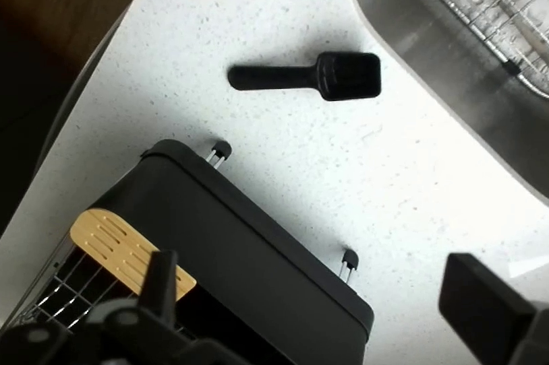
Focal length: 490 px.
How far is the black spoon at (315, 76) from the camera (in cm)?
47.7
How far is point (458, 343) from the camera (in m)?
0.59
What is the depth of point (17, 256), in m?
0.84
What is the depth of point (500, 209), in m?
0.48
